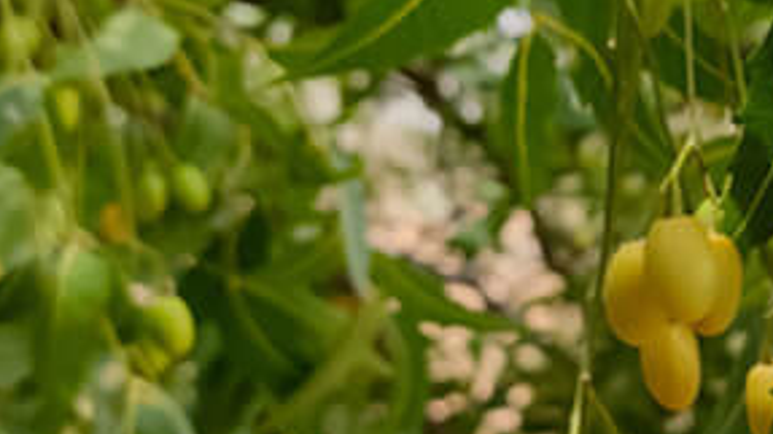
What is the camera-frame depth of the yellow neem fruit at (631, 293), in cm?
35.6
